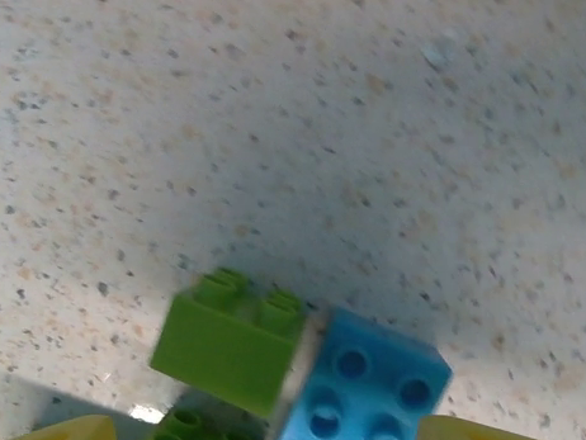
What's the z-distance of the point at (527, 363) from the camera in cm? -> Roughly 13.6 centimeters.
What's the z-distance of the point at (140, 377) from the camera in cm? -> Roughly 14.5 centimeters.
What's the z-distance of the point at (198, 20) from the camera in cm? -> Roughly 14.3 centimeters.
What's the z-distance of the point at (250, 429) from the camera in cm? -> Roughly 14.2 centimeters.
